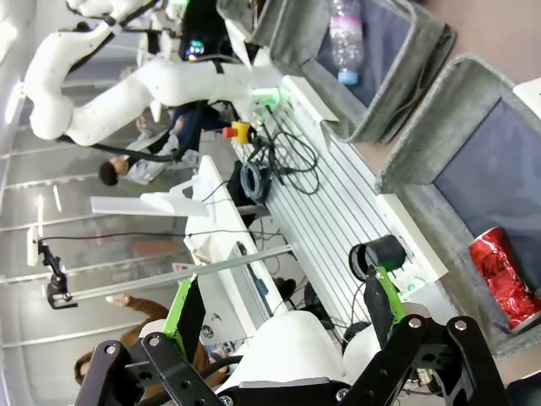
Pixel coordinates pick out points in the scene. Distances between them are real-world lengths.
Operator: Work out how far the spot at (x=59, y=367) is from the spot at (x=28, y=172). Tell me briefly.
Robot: The distance is about 2.008m.
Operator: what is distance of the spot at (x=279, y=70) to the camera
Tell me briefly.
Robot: 0.538m, roughly.
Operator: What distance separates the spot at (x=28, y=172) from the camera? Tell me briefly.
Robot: 2.466m.
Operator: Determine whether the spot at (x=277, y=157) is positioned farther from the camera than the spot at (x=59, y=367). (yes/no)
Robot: No
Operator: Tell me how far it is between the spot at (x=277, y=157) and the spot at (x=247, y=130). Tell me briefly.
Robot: I'd say 0.188m.
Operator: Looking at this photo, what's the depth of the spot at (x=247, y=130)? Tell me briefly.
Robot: Maybe 1.063m.
